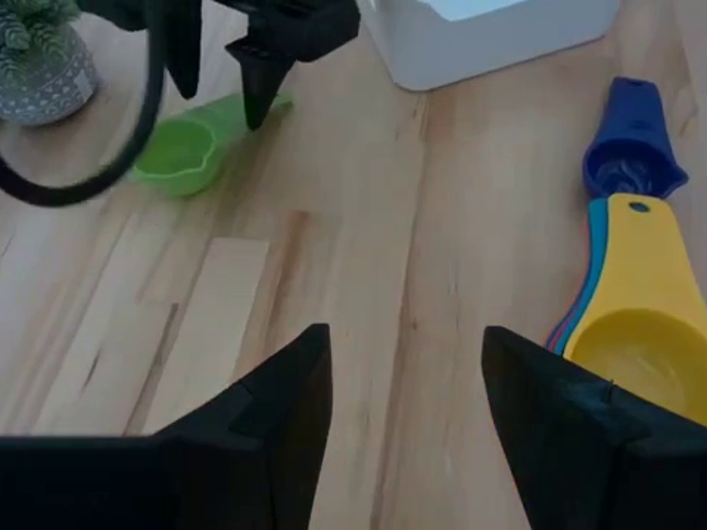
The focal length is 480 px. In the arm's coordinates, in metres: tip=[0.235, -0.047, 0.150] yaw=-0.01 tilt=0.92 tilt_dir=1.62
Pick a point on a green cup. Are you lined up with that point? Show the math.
Green cup: at (178, 155)
Going straight down, the gripper lands at: (420, 474)
Error right in the picture: about -0.165 m
Error up in the picture: about 0.217 m
Picture right, in the arm's axes = (cos(yaw), sin(yaw)) = (cos(-0.01), sin(-0.01)) = (1.000, -0.010)
Picture up, in the arm's axes = (-sin(yaw), cos(yaw)) = (0.010, 1.000)
Move = error right * picture right + error up * picture up = -0.165 * (1.000, -0.010) + 0.217 * (0.010, 1.000) = (-0.163, 0.219) m
Target = tip + move = (0.235, -0.047) + (-0.163, 0.219) = (0.072, 0.172) m
Length of the move = sqrt((-0.163)^2 + 0.219^2) = 0.273 m
Lined up (within 0.02 m)? 0.273 >= 0.02, so no
